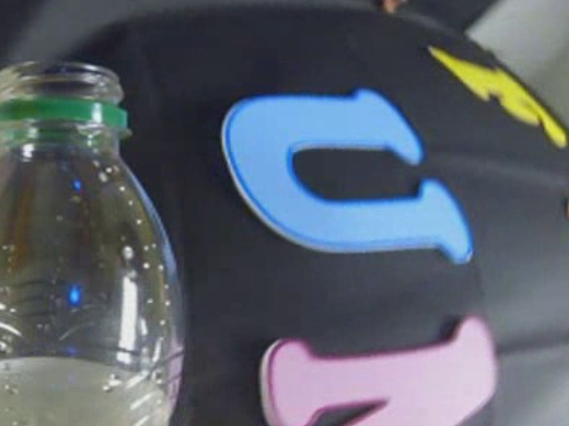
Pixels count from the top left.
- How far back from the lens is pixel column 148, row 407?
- 3.6 inches
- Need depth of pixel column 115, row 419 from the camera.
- 3.3 inches
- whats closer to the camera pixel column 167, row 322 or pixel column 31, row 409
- pixel column 31, row 409
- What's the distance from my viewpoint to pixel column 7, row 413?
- 2.8 inches
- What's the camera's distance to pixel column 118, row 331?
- 3.4 inches
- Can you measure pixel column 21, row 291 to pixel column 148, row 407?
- 1.7 inches
